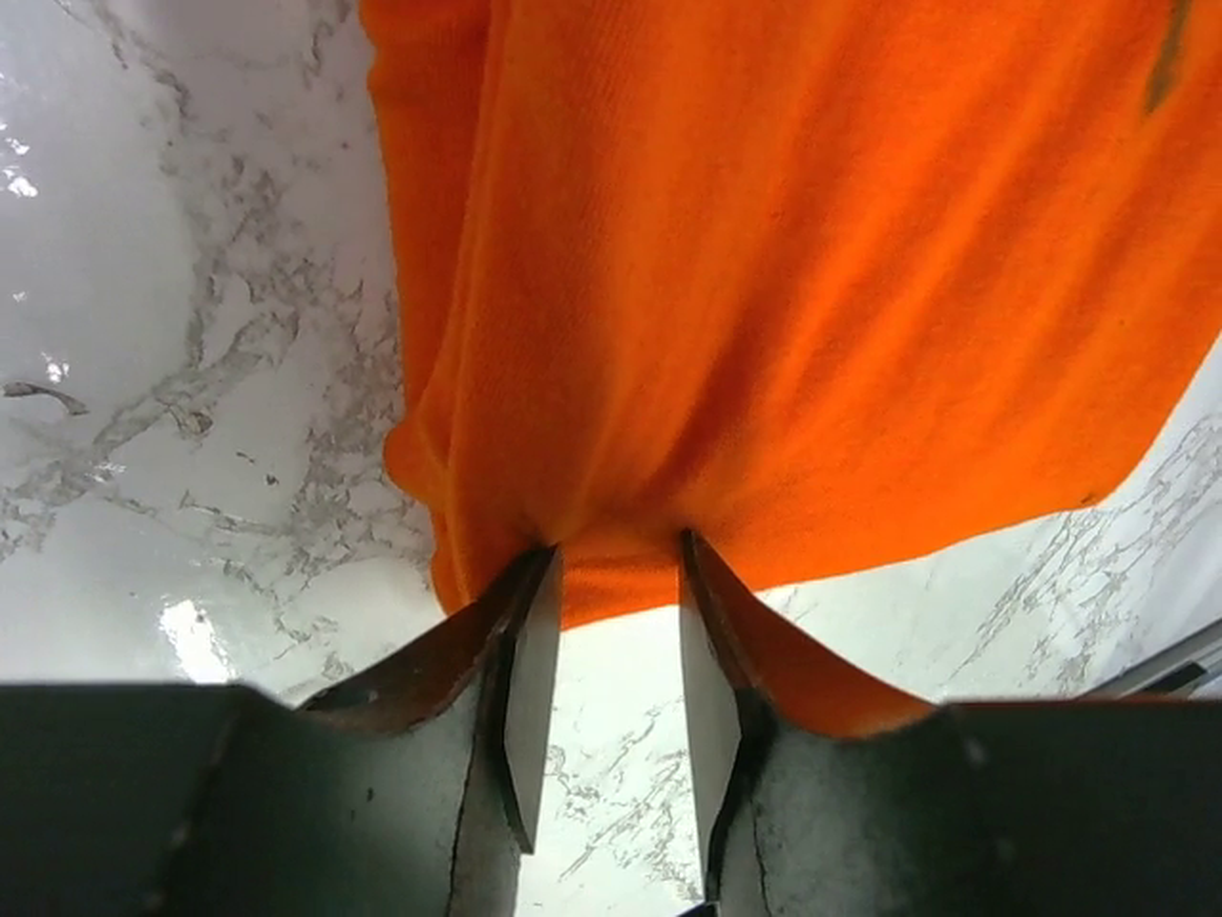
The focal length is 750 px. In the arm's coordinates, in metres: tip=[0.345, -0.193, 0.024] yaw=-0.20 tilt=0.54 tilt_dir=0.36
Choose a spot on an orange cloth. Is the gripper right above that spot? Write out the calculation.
Orange cloth: at (833, 285)
Spot straight below the gripper: (613, 555)
Error right in the image ~ 0.037 m
Error up in the image ~ 0.052 m
Image right, in the arm's axes = (cos(yaw), sin(yaw)) = (cos(-0.20), sin(-0.20)) = (0.980, -0.199)
Image up, in the arm's axes = (-sin(yaw), cos(yaw)) = (0.199, 0.980)
Move = error right * image right + error up * image up = 0.037 * (0.980, -0.199) + 0.052 * (0.199, 0.980) = (0.047, 0.044) m
New position = tip + move = (0.345, -0.193) + (0.047, 0.044) = (0.392, -0.149) m
Length of the move = sqrt(0.047**2 + 0.044**2) = 0.064 m
Lined up (within 0.02 m)? 0.064 >= 0.02, so no
